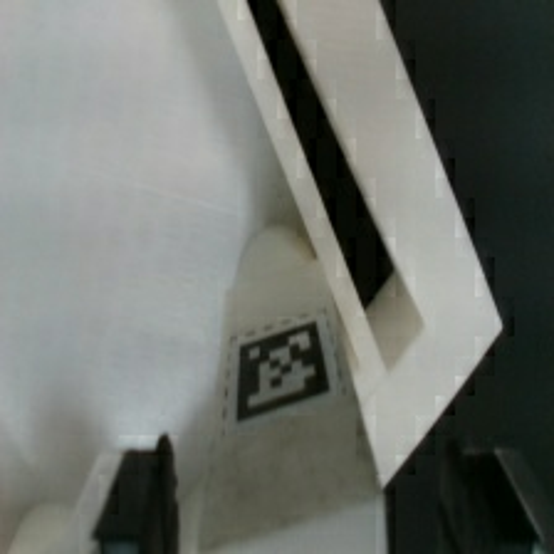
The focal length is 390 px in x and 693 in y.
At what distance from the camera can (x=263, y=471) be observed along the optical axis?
73 millimetres

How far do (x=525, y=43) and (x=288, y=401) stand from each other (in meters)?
0.119

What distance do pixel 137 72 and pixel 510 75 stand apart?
13.1 centimetres

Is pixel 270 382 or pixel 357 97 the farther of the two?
pixel 357 97

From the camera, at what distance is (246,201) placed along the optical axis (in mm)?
142

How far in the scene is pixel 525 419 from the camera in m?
0.170

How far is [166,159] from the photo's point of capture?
13.8cm

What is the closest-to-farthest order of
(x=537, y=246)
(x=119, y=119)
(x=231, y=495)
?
(x=231, y=495)
(x=119, y=119)
(x=537, y=246)

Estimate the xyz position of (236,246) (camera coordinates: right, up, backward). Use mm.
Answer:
(-17, 6, -146)

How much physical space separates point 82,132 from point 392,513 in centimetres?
15.2

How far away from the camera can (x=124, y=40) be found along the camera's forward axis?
12.9 centimetres

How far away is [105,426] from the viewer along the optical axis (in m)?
0.156

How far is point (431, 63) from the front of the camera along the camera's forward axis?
139 mm

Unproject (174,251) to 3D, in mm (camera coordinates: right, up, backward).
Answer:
(-39, 4, -144)

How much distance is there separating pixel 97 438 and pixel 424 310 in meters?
0.128

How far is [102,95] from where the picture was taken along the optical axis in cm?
13.2

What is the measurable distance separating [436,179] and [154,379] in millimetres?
110

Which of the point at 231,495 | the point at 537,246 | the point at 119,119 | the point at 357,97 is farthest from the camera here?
the point at 537,246

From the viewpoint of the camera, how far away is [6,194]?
136 mm

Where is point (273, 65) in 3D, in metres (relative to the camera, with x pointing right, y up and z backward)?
(-0.003, 0.040, -0.133)

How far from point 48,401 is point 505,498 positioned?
15.5 cm

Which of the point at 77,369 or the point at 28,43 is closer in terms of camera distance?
the point at 28,43

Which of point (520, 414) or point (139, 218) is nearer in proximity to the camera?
point (139, 218)
